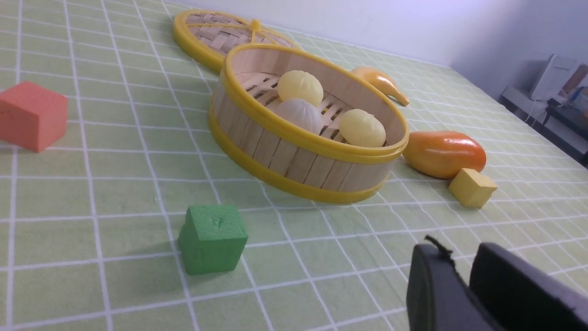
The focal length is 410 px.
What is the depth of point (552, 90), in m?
1.375
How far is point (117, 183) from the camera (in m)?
0.323
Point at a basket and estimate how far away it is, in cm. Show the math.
Pixel: (294, 161)
Edge pixels: (217, 84), (391, 167)
Apparent size = sqrt((391 - 217)**2 + (167 - 84)**2) = 193 px
Real size ~ 19.5 cm
Depth = focal length * real size / apparent size = 410 * 19.5 / 193 = 41.4 cm
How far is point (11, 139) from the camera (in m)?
0.311
